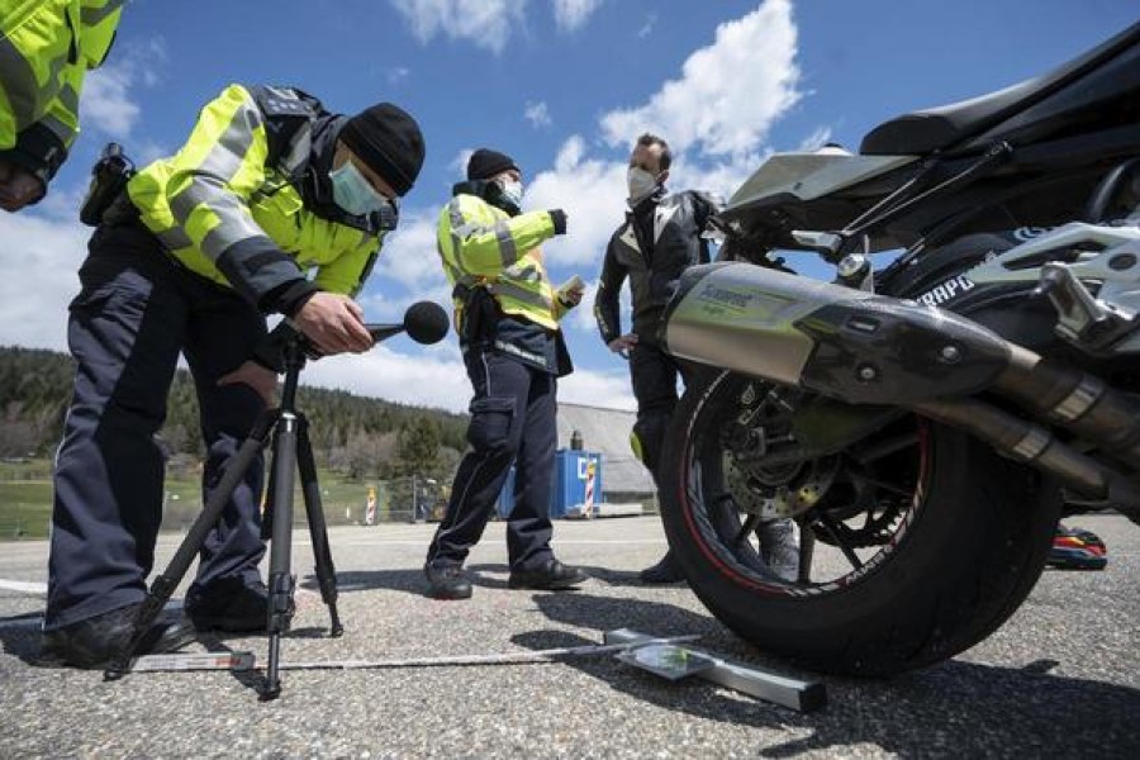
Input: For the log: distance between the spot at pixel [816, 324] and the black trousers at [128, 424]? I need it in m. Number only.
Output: 1.35
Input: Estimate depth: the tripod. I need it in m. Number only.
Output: 1.43
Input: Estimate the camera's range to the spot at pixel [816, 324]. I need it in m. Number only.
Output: 1.20
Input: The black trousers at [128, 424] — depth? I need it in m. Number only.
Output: 1.63
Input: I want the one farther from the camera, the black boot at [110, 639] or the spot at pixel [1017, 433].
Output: black boot at [110, 639]
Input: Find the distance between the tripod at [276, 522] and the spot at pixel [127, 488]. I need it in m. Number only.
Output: 0.41
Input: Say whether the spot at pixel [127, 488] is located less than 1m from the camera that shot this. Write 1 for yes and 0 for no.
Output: 0
